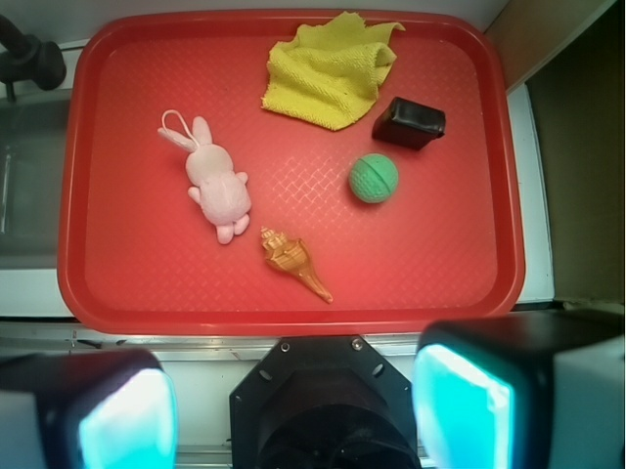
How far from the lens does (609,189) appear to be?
23.6 centimetres

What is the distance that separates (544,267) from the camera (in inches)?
11.77

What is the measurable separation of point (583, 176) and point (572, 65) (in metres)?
0.10

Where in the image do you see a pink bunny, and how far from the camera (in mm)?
[217,187], 253 mm

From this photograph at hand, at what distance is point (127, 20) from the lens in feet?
0.97

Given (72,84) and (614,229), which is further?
(72,84)

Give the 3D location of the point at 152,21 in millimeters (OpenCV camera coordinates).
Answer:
(-140, -210, 294)

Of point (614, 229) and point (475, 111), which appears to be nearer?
point (614, 229)

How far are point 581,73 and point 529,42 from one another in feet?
0.17

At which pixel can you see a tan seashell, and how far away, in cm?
(291, 260), 26.4 cm

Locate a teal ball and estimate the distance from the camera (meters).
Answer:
(372, 178), 0.258 meters

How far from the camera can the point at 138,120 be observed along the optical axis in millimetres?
295

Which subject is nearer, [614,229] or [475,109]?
[614,229]

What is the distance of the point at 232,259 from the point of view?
0.931ft

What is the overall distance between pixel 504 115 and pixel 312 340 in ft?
0.89

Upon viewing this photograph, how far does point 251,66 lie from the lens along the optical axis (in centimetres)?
30.2

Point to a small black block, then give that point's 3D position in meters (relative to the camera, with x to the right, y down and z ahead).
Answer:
(410, 123), at (0.093, -0.095, 0.261)

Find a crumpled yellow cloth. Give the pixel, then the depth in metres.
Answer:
(332, 68), 0.291 metres

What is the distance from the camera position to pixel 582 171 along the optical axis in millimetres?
263

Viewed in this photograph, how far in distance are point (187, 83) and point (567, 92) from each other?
0.35 meters

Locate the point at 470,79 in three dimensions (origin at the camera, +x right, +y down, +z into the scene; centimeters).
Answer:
(17.3, -15.9, 30.7)

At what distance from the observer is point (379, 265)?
28.6cm
